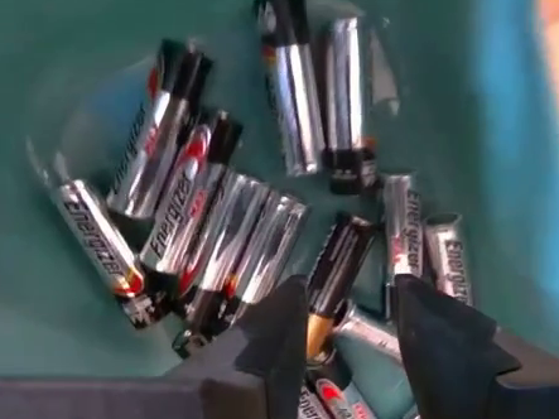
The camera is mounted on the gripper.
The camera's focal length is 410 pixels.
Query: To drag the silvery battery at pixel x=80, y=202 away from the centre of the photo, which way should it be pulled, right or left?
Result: Left
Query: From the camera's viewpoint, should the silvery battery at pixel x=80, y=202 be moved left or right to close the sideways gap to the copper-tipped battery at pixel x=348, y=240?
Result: Right
